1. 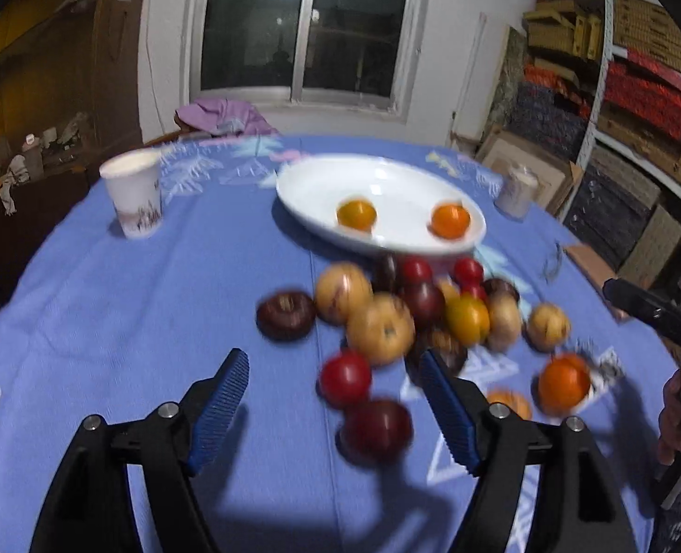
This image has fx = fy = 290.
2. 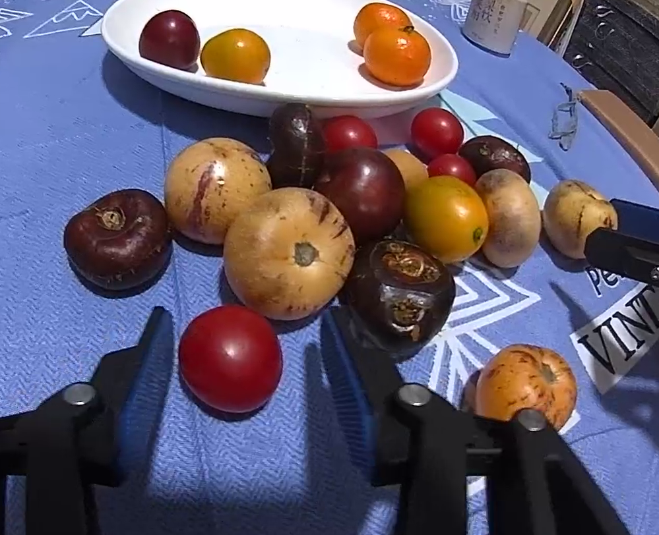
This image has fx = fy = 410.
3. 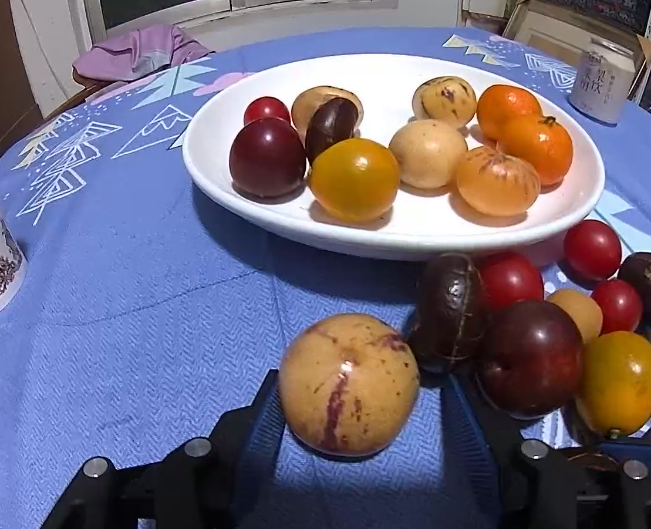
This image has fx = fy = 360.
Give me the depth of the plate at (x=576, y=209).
12.6 cm.

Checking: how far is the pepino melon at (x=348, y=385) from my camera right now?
9.0 cm.

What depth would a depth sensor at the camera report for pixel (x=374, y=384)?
9.1 cm.

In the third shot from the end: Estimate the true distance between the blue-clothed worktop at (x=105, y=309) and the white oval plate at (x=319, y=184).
30.0 cm.

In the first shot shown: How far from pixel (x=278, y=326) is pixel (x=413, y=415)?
10.4 cm.

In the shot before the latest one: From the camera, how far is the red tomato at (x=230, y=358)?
10.8 cm.

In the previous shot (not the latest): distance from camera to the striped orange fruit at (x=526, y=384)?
11.8 cm.

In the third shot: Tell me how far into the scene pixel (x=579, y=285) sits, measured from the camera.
14.5 cm.

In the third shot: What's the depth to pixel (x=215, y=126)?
21.3 cm.

